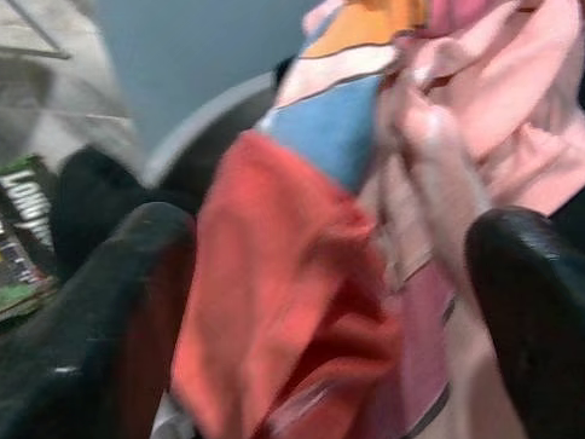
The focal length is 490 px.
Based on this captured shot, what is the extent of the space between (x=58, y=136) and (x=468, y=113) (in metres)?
0.969

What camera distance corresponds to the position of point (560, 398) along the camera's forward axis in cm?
6.8

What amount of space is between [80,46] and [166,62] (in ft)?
3.064

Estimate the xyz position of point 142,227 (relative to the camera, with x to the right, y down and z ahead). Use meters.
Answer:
(-0.026, 0.001, 0.085)

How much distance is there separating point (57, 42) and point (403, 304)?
1.151m

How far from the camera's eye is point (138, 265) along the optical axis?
0.240 ft

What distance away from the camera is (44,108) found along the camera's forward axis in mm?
1002

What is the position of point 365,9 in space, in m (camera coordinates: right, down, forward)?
(0.026, -0.073, 0.168)

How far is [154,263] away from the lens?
0.249ft

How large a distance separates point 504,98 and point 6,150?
997mm

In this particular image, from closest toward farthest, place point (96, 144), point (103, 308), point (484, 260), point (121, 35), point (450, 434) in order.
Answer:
point (103, 308)
point (484, 260)
point (450, 434)
point (121, 35)
point (96, 144)

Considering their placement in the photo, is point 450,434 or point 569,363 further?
point 450,434

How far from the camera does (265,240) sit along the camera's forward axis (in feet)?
0.443

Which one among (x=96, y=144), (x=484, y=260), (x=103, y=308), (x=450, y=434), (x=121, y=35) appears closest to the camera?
(x=103, y=308)

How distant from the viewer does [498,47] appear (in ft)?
0.568

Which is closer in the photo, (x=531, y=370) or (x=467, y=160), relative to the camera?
(x=531, y=370)

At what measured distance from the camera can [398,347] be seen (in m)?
0.137

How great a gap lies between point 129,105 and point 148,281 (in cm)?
28.6

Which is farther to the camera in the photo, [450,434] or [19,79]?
[19,79]

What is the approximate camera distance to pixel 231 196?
15.1 centimetres

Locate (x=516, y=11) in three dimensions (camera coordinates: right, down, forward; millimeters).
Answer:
(83, -77, 176)

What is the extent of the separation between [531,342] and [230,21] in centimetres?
28.1

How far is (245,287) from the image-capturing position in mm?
137
